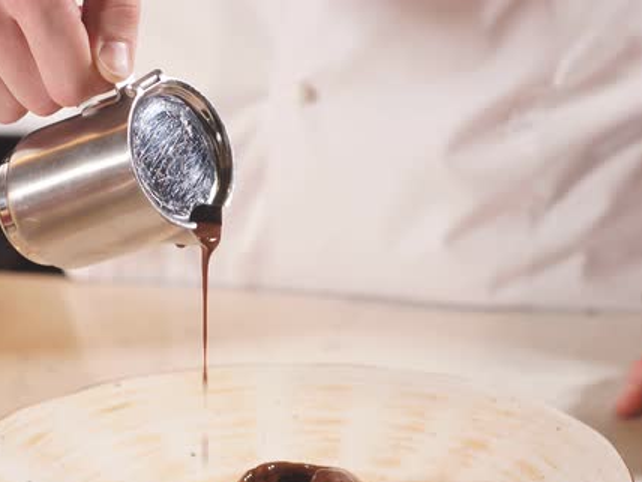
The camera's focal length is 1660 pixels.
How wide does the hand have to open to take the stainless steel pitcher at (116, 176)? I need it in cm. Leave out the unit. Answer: 6.0
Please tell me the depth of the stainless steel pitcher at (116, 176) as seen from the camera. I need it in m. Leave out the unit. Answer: 0.638
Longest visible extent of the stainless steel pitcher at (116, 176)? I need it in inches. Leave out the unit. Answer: 3.7
